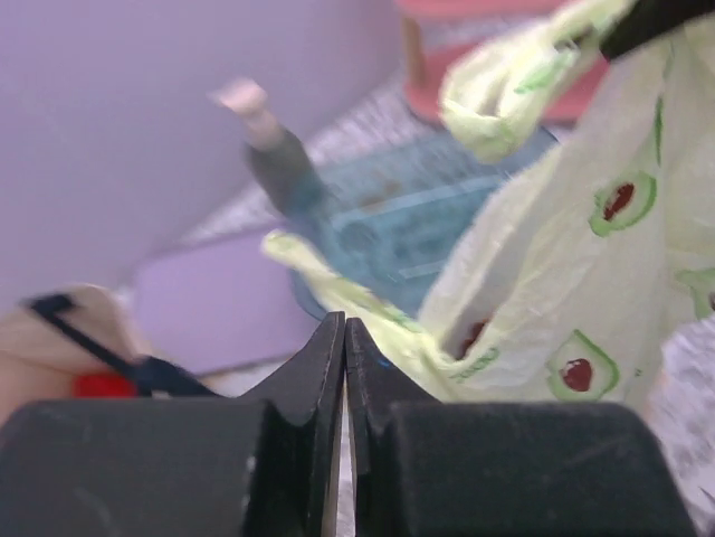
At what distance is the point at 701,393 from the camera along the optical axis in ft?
1.484

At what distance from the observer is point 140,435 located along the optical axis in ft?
0.105

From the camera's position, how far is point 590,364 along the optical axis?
0.273m

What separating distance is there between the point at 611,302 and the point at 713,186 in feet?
0.246

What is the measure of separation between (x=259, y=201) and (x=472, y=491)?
0.755 metres

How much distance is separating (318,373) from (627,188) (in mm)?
197

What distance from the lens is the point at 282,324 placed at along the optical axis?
0.618 metres

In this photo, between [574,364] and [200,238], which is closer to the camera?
[574,364]

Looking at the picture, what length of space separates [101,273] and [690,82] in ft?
2.358

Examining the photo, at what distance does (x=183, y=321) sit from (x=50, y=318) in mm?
273

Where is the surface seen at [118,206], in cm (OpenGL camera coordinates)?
(-32.8, 9.4, -62.1)

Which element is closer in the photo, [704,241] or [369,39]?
[704,241]

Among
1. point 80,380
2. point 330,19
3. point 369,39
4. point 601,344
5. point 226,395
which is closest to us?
point 601,344

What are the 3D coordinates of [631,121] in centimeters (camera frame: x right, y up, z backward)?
(12.7, 6.8, -19.4)

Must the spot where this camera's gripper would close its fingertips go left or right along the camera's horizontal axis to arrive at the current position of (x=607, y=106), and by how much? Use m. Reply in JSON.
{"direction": "right", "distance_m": 0.116}

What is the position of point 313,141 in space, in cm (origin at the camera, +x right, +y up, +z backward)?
(-6.2, 22.9, -76.7)

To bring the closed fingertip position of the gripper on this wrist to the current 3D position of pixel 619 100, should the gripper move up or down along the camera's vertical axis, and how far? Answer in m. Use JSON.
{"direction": "up", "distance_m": 0.093}

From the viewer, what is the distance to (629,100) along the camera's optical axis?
18.9cm

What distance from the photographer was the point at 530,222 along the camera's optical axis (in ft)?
0.738

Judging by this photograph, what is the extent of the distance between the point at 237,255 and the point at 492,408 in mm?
698

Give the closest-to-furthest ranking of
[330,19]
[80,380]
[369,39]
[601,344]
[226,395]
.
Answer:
[601,344] → [80,380] → [226,395] → [330,19] → [369,39]

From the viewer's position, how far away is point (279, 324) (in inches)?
24.37

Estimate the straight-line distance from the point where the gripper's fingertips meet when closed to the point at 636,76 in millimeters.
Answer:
162

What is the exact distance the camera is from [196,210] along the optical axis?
0.706 metres

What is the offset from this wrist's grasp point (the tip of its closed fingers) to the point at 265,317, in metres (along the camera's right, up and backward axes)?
(-0.119, -0.046, -0.483)

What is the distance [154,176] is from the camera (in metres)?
0.626

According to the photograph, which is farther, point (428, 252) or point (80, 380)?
point (428, 252)
